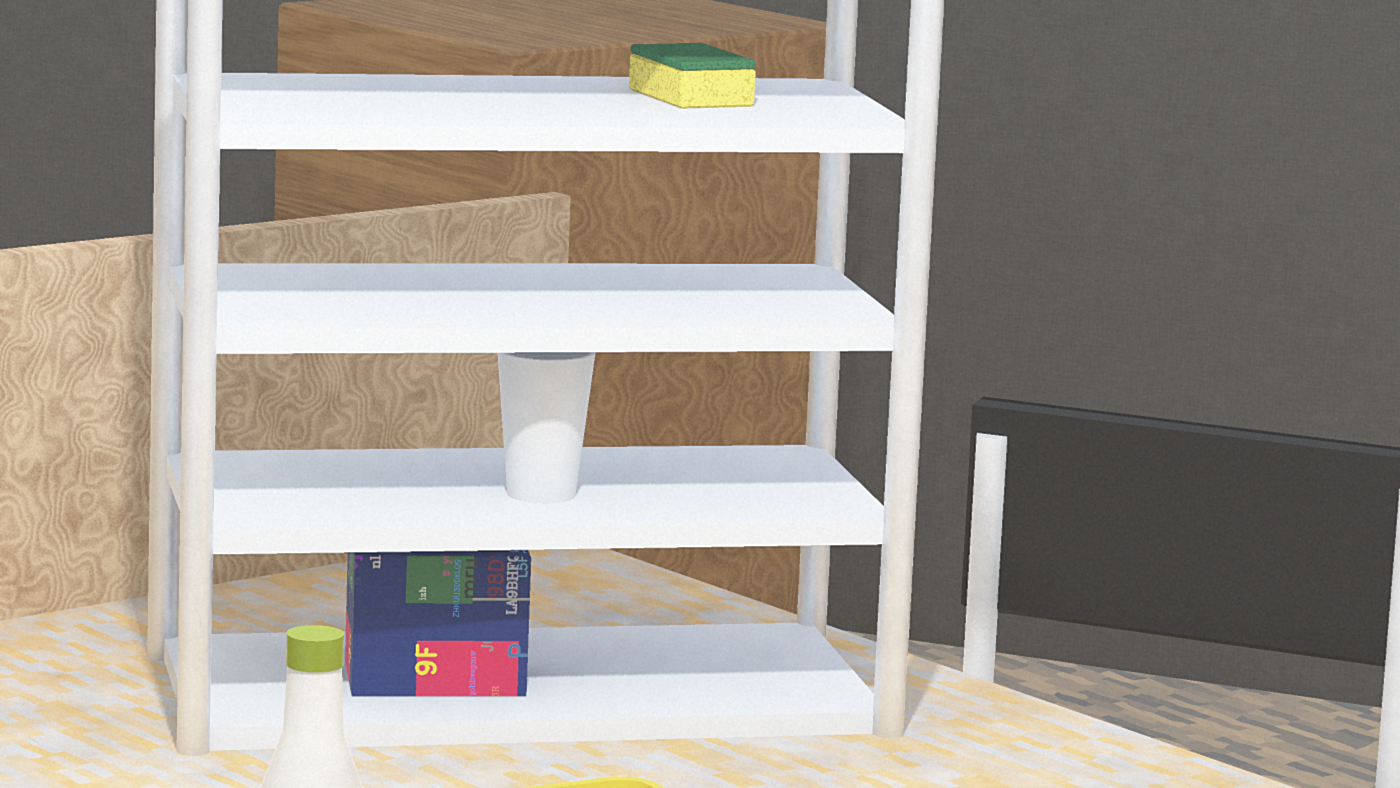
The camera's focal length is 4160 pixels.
[request] How far apart, point to point, are the sponge near <692, 75> and pixel <1209, 541>?
[reply] 3.4 ft.
[request] How far apart, point to point, are the cup near <544, 422> and the box near <438, 623>?
[reply] 0.5 ft.
[request] How far apart, point to point, are pixel <515, 222> and pixel <556, 547>?
[reply] 1.8 ft.
